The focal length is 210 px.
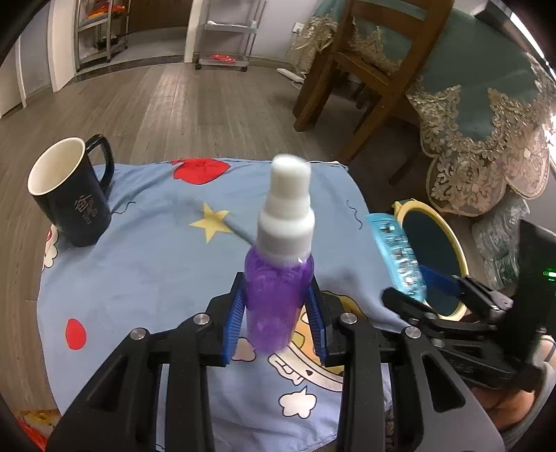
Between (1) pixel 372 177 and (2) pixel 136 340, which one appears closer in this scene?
(2) pixel 136 340

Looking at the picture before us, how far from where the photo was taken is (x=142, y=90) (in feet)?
2.56

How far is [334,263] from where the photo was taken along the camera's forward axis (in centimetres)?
28.2

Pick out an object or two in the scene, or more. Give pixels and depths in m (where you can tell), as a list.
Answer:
- blue cartoon cloth (149, 264): 0.212 m
- wooden chair (368, 80): 0.469 m
- black mug (73, 198)
- lace-edged cloth (487, 115)
- purple spray bottle (278, 278): 0.097 m

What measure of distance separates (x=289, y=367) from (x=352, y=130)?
1158mm

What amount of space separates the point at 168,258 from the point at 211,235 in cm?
6.1

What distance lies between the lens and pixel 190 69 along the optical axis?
1.00m

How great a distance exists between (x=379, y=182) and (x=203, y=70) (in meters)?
1.22

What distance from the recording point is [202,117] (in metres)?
0.75

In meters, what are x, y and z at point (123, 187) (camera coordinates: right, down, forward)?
(-0.207, -0.054, 0.235)

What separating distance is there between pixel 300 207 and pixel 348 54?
772mm

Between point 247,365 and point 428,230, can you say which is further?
point 428,230

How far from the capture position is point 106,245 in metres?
0.20

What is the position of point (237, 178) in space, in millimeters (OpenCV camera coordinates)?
(-57, -74, 310)

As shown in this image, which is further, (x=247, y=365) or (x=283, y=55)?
(x=283, y=55)

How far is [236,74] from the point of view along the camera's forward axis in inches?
42.26

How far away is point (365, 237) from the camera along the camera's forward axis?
31.8cm

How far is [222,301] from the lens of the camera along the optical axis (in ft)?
0.30
